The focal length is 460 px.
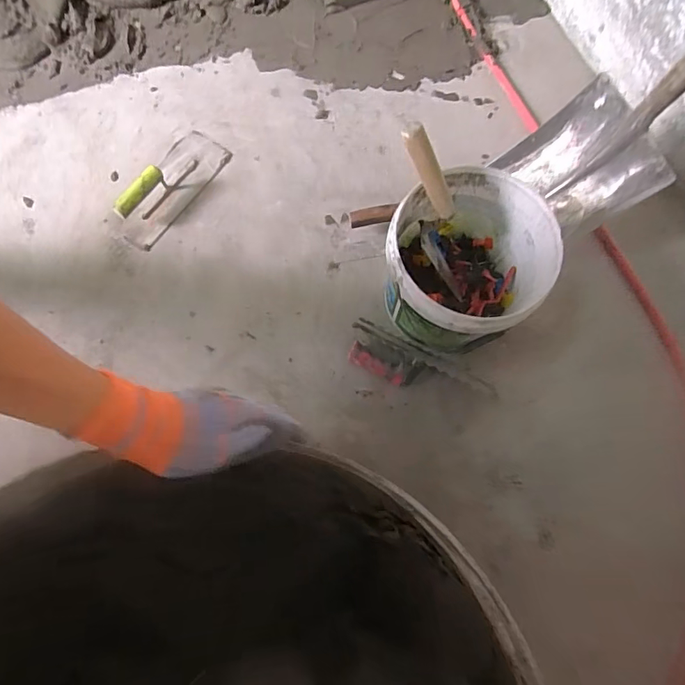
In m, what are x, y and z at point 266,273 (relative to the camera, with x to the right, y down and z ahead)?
(-0.150, -0.135, 0.906)

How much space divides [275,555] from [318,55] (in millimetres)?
1031

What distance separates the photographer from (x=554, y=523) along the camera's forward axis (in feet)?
2.497

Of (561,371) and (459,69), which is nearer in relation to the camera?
(561,371)

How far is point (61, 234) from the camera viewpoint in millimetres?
909

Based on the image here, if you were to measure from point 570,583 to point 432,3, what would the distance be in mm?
1212

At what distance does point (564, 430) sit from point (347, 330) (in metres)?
0.423

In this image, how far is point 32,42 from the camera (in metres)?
0.990

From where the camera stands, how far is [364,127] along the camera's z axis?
0.992m

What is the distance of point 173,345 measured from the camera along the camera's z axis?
0.851 m

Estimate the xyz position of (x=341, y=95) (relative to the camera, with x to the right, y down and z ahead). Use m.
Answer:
(-0.002, -0.542, 1.005)

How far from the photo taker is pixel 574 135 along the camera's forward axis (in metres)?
0.807

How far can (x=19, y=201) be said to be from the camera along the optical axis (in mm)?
920

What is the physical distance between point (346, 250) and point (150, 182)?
0.390 meters

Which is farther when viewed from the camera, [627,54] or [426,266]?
[627,54]

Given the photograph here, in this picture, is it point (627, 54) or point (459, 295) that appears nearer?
point (459, 295)

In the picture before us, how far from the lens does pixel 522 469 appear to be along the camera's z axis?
793 mm

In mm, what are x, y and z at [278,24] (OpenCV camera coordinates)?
(-145, -725, 1045)

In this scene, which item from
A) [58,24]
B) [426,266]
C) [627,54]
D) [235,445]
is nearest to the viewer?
[235,445]

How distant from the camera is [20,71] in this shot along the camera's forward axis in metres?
0.981

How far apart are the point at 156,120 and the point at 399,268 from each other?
66.0cm

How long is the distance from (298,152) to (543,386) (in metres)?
0.676

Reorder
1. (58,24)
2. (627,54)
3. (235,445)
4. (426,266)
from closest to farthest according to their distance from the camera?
(235,445), (426,266), (627,54), (58,24)
